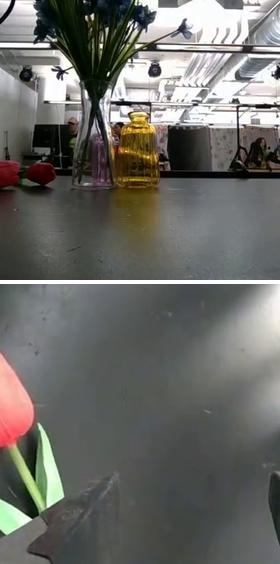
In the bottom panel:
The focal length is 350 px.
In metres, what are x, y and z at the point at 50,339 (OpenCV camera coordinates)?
(-0.052, -0.050, 0.210)

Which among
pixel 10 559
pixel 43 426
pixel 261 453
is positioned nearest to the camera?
pixel 10 559

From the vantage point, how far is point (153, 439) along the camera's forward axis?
0.806 feet

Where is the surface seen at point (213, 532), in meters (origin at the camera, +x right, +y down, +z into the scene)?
(0.058, 0.085, 0.268)

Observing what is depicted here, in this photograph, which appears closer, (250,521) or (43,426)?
(43,426)

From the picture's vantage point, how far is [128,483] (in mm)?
229

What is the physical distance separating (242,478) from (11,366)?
0.669 feet

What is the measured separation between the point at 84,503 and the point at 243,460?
24.3 centimetres

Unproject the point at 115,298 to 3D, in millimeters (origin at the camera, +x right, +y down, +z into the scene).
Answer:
(-16, -86, 241)

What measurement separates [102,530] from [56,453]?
0.410ft

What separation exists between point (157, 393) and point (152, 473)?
5.7 centimetres

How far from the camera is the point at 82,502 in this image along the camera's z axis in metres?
0.082

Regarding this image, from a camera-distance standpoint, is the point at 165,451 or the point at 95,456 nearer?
the point at 95,456

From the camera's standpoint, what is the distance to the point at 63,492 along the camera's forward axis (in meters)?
0.194

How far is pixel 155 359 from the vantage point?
10.05 inches

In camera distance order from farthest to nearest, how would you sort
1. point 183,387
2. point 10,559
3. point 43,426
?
1. point 183,387
2. point 43,426
3. point 10,559

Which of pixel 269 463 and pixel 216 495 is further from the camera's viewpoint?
pixel 269 463

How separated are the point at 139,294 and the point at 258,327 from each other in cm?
14.5

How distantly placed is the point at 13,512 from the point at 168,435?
119 millimetres

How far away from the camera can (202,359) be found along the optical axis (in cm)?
28.5

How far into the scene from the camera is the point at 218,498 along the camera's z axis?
0.275 m

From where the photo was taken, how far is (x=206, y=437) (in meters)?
0.276

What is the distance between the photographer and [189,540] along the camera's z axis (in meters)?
0.253
